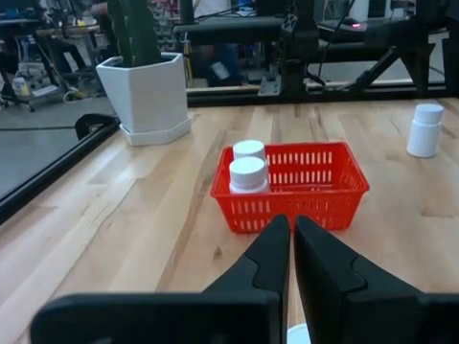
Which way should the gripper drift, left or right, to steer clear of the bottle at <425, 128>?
left
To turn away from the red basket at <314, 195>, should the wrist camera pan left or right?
left
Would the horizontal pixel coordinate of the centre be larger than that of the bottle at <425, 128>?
no
